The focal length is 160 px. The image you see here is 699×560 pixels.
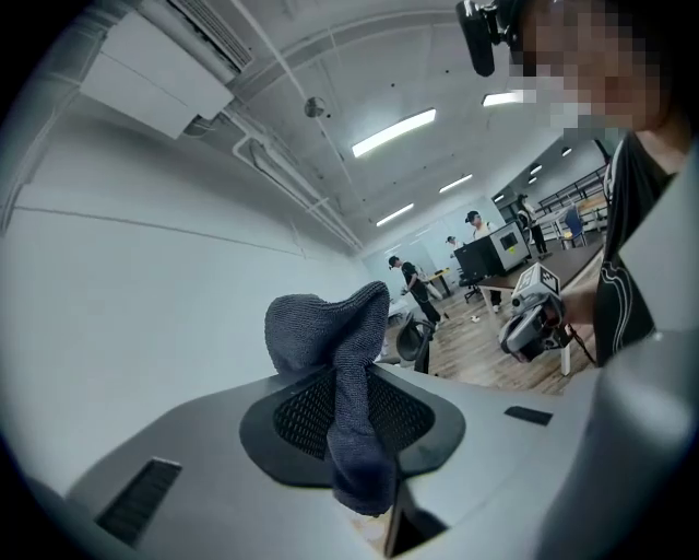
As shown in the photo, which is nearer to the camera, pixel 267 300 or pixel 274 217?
pixel 267 300

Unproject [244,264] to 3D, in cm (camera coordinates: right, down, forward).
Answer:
(-82.6, -13.6, 117.6)

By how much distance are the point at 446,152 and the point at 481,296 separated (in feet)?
12.957

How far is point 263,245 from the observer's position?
60.07 inches

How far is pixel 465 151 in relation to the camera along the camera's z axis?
143.08 inches

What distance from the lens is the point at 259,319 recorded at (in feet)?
3.460

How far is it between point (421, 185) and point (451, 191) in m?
1.022

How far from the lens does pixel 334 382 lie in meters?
0.097

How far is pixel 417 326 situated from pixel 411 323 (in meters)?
0.079

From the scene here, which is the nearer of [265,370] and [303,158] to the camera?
[265,370]

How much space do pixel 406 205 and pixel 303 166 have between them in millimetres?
3446

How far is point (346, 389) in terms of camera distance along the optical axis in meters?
0.096

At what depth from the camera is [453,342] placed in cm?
215.0

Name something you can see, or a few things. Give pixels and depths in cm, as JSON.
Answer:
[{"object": "cloth", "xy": [328, 328], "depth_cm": 9.8}]

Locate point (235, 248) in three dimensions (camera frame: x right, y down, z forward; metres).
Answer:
(-0.900, -0.259, 1.151)

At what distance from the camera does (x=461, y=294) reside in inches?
153.40

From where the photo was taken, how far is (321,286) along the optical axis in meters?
2.262

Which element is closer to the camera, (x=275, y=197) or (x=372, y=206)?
(x=275, y=197)
